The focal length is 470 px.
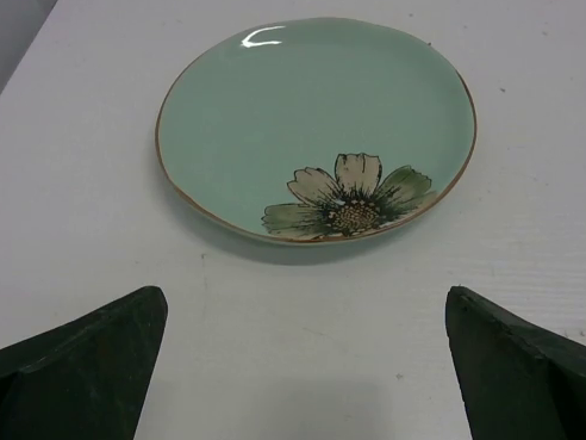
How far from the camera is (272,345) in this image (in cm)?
22.2

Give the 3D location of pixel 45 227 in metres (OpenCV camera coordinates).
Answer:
(-0.144, 0.004, 0.278)

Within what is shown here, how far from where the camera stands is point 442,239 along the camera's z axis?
0.822 ft

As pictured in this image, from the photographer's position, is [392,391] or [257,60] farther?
[257,60]

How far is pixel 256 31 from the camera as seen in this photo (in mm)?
348

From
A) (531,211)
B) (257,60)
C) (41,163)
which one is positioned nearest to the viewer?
(531,211)

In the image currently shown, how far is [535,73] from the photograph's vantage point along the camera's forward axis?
327mm

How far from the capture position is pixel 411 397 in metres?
0.201

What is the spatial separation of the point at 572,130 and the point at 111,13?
372 mm

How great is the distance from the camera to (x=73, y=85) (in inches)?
14.02

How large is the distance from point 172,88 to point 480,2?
10.32 inches

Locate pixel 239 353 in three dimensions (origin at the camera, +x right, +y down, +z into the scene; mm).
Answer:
(-25, 64, 221)

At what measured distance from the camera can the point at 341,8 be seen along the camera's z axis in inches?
15.38

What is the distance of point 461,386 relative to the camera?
129 millimetres

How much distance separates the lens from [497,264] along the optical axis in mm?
238

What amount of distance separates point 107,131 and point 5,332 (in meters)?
0.144

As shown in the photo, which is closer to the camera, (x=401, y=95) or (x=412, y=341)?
(x=412, y=341)

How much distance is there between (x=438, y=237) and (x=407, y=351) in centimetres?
6.9

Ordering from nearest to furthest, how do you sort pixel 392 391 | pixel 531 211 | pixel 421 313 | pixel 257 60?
pixel 392 391 → pixel 421 313 → pixel 531 211 → pixel 257 60

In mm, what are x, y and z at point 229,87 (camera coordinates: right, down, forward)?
(-43, -91, 328)

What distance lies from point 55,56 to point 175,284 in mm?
243

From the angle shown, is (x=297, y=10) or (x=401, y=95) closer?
(x=401, y=95)

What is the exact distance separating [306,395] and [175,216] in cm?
12.9
